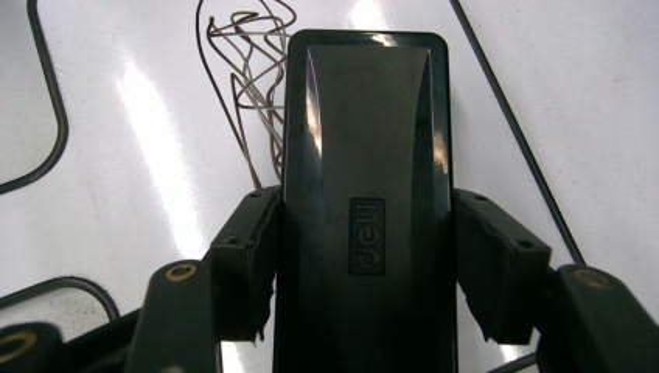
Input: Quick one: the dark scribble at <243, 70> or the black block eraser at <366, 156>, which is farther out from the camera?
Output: The dark scribble.
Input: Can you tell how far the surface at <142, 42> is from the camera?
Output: 133 mm.
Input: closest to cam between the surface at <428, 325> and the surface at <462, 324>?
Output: The surface at <428, 325>.
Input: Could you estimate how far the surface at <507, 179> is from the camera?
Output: 128 mm.
